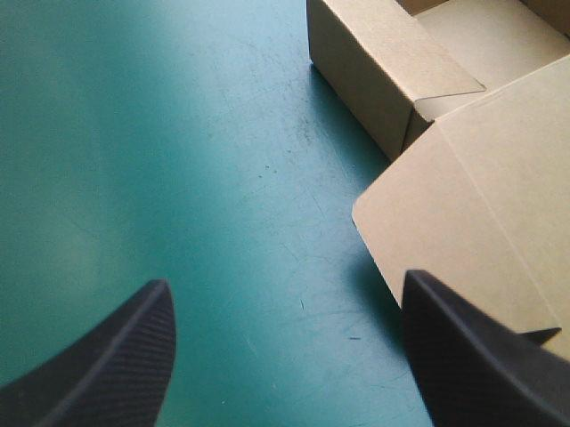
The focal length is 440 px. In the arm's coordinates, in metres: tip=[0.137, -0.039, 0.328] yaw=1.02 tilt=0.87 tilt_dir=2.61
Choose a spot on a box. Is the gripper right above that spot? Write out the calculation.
Box: pixel (403, 70)
Spot straight below the gripper: (294, 394)
Gap right in the picture: about 0.097 m
Gap up in the picture: about 0.226 m
Picture right, in the arm's axes = (cos(yaw), sin(yaw)) = (cos(1.02), sin(1.02)) = (0.523, 0.852)
Picture up, in the arm's axes = (-sin(yaw), cos(yaw)) = (-0.852, 0.523)
Move = gap right * picture right + gap up * picture up = 0.097 * (0.523, 0.852) + 0.226 * (-0.852, 0.523) = (-0.142, 0.201) m
New position = tip + move = (0.137, -0.039) + (-0.142, 0.201) = (-0.005, 0.162) m
Length of the move = sqrt((-0.142)^2 + 0.201^2) = 0.246 m
Lined up (within 0.02 m)? 0.246 >= 0.02, so no
